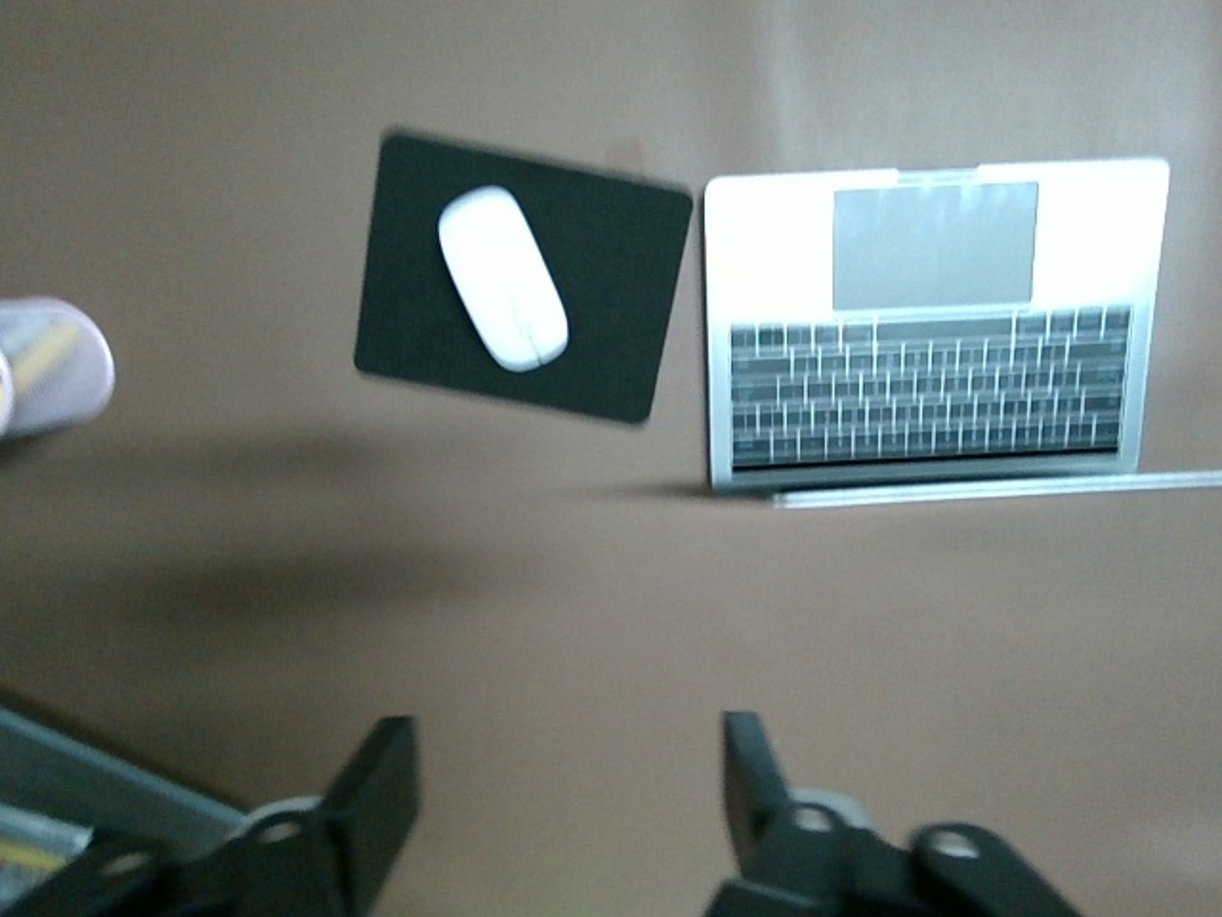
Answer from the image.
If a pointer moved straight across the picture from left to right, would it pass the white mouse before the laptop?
yes

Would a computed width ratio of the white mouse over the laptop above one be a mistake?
yes

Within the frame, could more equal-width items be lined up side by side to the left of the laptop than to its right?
yes

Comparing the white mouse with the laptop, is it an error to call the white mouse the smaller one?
no

